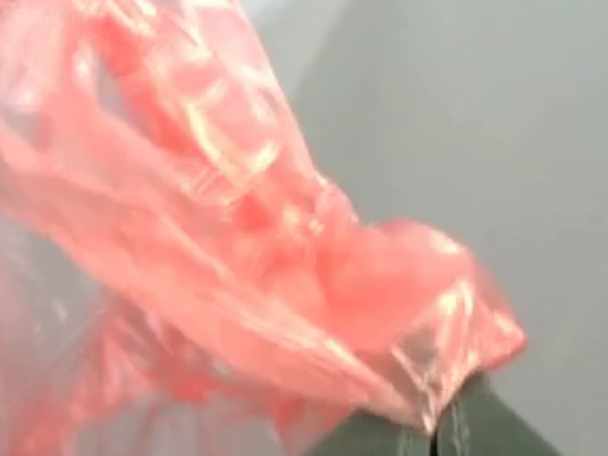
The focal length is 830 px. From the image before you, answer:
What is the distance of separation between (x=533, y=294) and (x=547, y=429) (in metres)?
0.103

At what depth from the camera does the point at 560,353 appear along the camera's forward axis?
0.580m

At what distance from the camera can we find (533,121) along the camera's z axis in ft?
2.189

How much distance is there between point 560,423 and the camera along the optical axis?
0.561m

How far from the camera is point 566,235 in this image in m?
0.608

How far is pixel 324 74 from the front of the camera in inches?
34.10

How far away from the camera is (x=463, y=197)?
685mm

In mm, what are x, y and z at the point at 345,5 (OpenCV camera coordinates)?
(46, -240, 903)

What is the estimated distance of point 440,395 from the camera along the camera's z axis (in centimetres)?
10.8

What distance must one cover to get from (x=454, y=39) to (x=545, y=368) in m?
0.334

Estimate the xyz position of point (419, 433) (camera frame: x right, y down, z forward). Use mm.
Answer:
(13, 24, 95)

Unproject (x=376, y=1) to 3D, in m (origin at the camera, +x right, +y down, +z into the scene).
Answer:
(0.077, -0.236, 0.866)

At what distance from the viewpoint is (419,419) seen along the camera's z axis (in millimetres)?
100

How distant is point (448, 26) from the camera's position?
0.779 metres

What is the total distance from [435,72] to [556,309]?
27.3 cm
